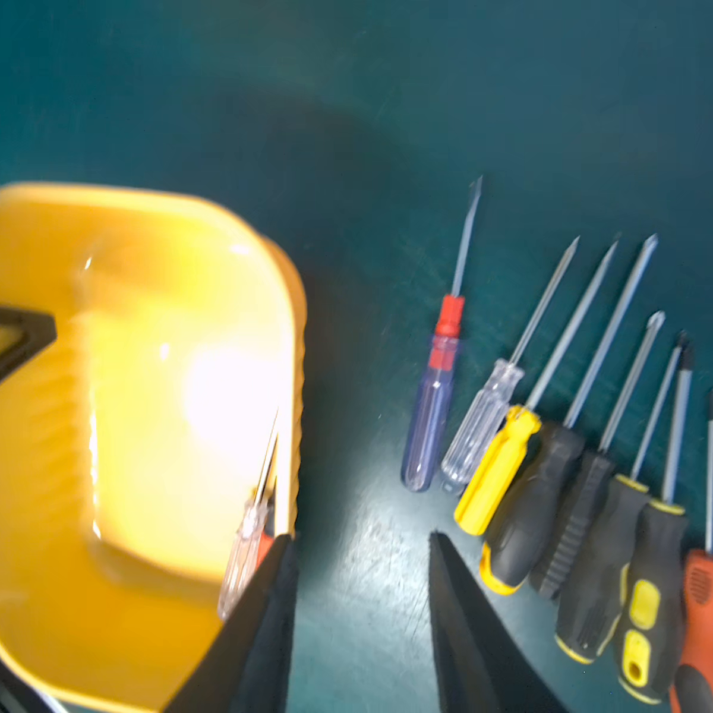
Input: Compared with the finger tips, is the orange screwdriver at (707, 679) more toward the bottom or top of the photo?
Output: The orange screwdriver at (707, 679) is nearer the bottom of the photo than the finger tips.
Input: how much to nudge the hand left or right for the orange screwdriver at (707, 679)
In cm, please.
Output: Best guess: 16.1 centimetres right.
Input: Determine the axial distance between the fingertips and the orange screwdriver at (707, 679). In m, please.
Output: Around 0.038 metres to go.
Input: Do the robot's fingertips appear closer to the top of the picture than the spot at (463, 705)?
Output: Yes.
